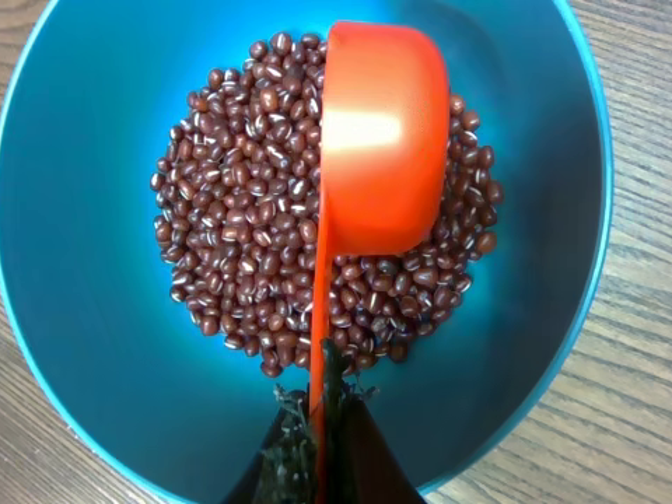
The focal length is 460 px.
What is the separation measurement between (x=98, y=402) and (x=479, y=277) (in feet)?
0.409

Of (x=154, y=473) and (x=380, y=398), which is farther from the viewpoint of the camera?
(x=380, y=398)

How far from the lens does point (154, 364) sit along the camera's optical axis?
0.157 m

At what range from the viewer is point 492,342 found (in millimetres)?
130

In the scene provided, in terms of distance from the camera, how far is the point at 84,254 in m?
0.156

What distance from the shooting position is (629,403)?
0.596 ft

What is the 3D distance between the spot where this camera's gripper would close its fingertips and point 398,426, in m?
0.041

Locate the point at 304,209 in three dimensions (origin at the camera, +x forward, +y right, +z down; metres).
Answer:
(0.156, -0.011, -0.015)

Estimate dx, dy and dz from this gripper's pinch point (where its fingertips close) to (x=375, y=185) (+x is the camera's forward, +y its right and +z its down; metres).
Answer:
(0.008, 0.009, -0.049)

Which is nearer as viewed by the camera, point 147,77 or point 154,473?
point 154,473

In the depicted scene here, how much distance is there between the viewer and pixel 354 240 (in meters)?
0.113

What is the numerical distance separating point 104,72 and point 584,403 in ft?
0.722

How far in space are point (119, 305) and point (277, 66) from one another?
0.103m

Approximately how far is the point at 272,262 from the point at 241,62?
7.9 cm

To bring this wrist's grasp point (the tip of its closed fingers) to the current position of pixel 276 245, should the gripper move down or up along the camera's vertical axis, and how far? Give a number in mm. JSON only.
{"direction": "up", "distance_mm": 37}

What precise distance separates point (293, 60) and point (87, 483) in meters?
0.247

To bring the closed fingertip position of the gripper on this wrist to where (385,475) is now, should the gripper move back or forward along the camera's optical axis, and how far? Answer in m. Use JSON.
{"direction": "back", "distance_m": 0.034}

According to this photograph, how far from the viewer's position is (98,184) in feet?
0.529

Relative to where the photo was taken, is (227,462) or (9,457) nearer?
(227,462)

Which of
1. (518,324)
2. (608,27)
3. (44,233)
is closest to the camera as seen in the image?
(518,324)

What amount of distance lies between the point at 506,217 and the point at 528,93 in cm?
4.1

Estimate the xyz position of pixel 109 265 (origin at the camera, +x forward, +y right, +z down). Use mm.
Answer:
(163, -81, 5)

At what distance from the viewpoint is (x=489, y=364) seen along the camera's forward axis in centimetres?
12.3

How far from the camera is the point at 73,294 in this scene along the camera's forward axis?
0.489ft

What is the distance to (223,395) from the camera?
159 mm

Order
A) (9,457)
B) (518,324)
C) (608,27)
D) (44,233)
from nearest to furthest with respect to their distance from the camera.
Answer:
(518,324) → (44,233) → (608,27) → (9,457)

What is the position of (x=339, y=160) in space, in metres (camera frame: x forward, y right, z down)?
(0.101, 0.001, -0.020)
